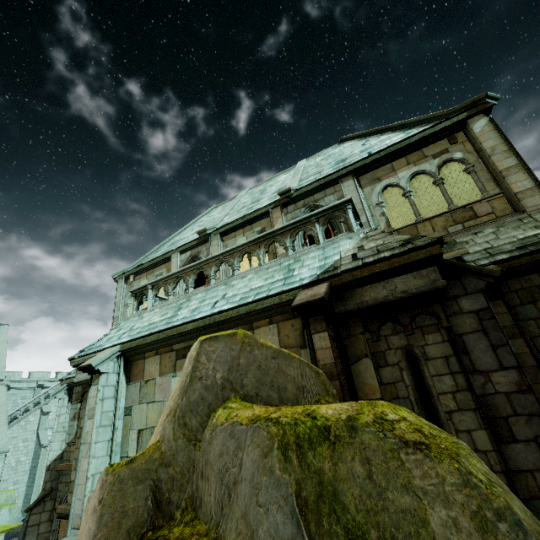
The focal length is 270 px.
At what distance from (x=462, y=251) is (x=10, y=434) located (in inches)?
1648

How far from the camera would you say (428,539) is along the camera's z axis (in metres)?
1.69

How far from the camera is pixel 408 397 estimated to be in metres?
4.83

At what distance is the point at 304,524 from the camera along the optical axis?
1.82 metres

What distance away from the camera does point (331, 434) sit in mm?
2281

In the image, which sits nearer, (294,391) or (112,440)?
(294,391)

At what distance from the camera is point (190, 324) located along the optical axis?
24.2ft

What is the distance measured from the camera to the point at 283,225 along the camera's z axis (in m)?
8.33

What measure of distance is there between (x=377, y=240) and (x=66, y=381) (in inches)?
602

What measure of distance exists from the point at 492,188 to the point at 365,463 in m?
9.33

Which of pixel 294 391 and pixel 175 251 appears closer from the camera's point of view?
pixel 294 391

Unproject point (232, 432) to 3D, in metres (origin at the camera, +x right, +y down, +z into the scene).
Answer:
(-0.39, 1.70, 2.82)

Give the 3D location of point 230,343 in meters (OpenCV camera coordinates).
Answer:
(-0.62, 1.16, 4.24)

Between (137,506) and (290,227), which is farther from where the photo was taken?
(290,227)

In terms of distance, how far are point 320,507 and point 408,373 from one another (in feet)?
12.3

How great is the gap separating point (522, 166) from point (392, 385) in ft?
25.3

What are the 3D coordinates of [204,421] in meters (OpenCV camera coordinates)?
(-0.87, 2.01, 3.58)

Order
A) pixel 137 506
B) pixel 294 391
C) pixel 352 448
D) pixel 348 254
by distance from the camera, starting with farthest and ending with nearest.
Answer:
1. pixel 348 254
2. pixel 294 391
3. pixel 137 506
4. pixel 352 448

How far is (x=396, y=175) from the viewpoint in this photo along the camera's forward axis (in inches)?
384

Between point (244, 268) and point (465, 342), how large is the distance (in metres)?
19.8

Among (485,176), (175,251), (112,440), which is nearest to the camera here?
(112,440)

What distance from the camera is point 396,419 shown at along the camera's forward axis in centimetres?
235

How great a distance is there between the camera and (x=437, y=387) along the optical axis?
15.3ft
